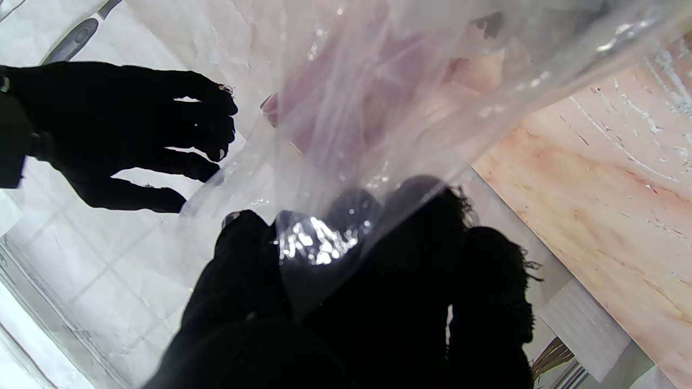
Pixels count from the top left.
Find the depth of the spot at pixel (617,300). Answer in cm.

42.4 centimetres.

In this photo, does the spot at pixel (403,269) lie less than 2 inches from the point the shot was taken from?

No

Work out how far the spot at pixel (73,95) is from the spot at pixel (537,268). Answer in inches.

~24.4 inches

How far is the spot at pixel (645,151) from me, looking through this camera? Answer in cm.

Maybe 19.7 centimetres.

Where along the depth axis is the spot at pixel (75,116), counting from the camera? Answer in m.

0.199 metres.

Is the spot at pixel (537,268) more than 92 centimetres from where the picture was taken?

No

